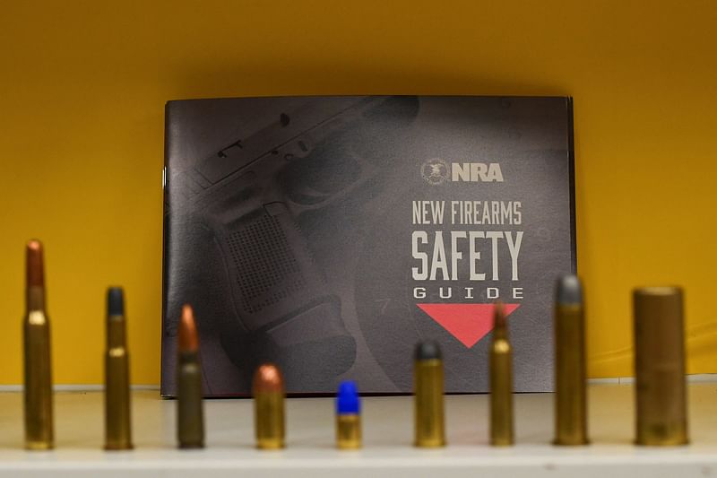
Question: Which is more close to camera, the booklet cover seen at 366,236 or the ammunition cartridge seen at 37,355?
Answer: the ammunition cartridge

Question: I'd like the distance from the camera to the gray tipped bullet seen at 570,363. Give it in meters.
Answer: 0.541 m

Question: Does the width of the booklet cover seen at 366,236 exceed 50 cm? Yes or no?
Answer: no

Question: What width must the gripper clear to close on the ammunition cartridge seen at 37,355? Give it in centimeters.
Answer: 1.0 cm

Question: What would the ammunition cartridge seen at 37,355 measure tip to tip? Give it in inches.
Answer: 3.2 in

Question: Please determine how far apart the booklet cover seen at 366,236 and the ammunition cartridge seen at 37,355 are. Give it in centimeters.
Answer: 25.1 cm

